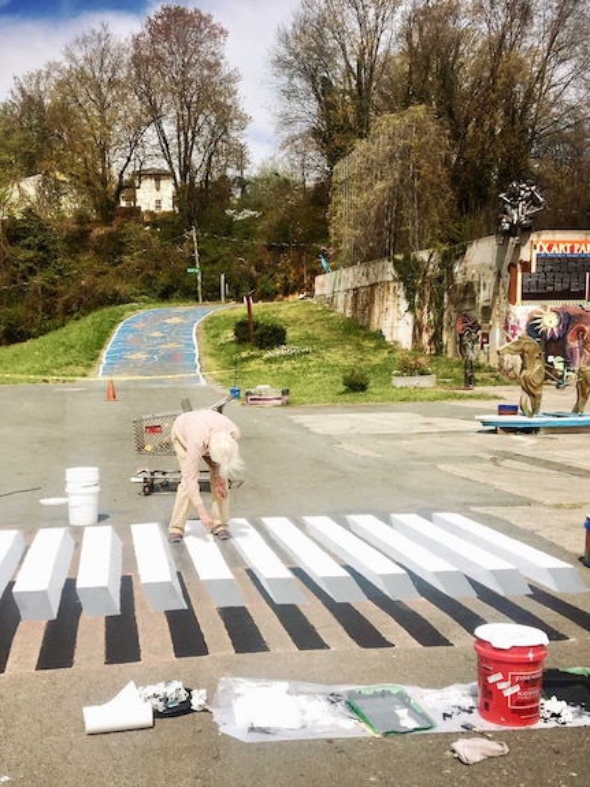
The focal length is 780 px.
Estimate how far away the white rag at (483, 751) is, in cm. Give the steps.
Opposite edges: (451, 753), (507, 746)
Actual size: about 28.8 cm
Size in the image = sqrt((507 - 451)^2 + (753 - 746)^2) = 56 px
Depth = focal length * actual size / size in the image = 780 * 28.8 / 56 = 401.1 cm
